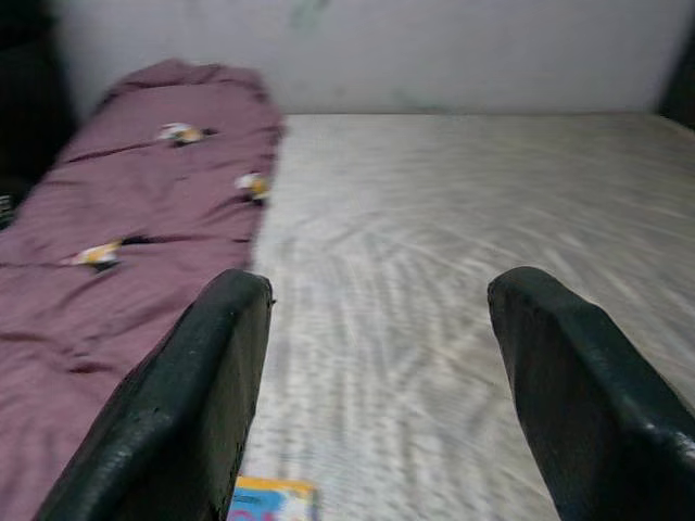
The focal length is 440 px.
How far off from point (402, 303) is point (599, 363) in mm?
590

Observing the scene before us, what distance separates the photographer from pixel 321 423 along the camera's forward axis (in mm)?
490

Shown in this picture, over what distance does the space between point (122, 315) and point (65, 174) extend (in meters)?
0.520

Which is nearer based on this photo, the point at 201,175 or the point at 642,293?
the point at 642,293

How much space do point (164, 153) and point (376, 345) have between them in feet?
2.250

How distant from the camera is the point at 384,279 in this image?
693mm

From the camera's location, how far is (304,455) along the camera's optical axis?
0.460 meters

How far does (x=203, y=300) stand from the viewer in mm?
79

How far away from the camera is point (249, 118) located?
1.107 metres

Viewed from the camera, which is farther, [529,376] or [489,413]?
[489,413]

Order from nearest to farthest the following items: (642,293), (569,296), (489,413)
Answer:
(569,296) → (489,413) → (642,293)

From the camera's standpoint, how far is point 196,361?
6.4 cm

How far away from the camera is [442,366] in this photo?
55.9cm

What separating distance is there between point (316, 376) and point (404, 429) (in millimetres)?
123

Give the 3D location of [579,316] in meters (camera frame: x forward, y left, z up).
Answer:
(0.074, -0.039, -0.010)

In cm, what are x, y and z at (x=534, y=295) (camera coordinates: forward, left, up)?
(8.4, -3.5, -0.8)

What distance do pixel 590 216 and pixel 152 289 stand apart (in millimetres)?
799

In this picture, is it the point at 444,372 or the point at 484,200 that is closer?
the point at 444,372

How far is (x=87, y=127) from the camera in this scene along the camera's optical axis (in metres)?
1.046

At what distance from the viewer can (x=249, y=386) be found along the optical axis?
8.7cm

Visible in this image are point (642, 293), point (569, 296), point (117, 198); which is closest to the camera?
point (569, 296)

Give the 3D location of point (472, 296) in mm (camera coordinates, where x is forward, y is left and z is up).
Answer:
(665, -186, -62)

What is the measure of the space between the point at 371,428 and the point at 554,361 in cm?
44.6
